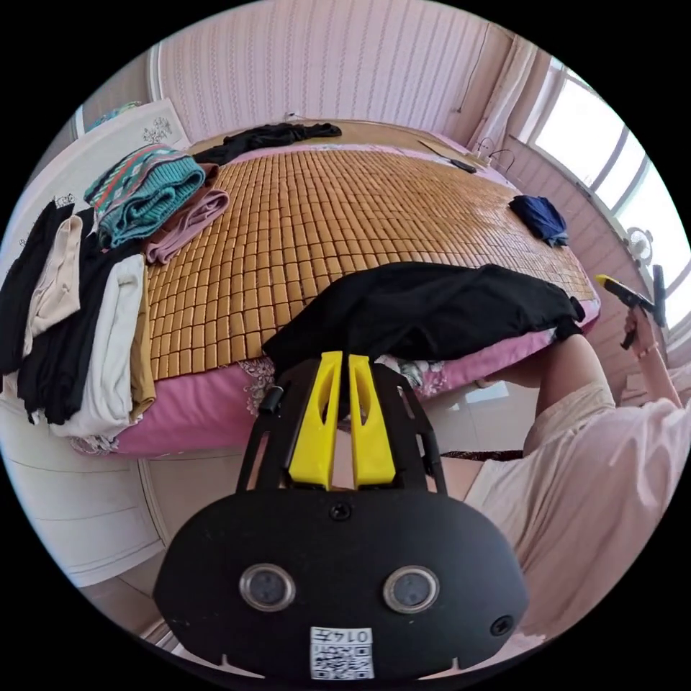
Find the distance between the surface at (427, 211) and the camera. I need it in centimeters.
about 51.5 cm

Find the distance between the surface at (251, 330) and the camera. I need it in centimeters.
about 31.4 cm

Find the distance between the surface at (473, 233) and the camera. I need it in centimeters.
about 50.4 cm

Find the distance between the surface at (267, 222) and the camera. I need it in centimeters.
about 41.4 cm

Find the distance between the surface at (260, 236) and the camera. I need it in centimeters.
about 39.3 cm

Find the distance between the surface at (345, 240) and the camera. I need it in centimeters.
about 40.9 cm

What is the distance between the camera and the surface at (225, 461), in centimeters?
about 70.1 cm

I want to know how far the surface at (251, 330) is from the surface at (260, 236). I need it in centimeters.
about 24.3 cm

